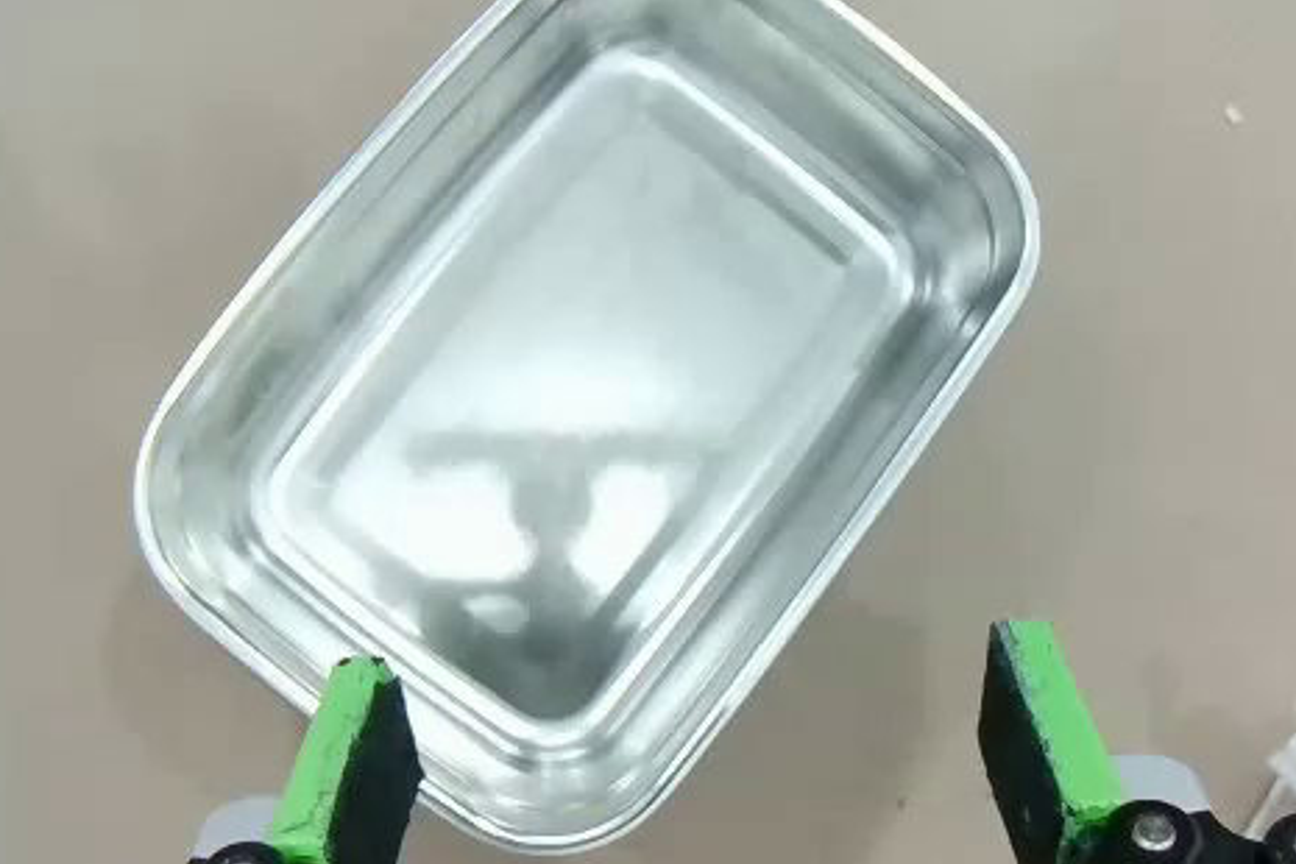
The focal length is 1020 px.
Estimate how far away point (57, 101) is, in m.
0.233
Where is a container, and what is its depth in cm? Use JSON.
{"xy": [561, 405], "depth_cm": 25.1}
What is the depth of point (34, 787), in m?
0.220
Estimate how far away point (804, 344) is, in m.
0.263
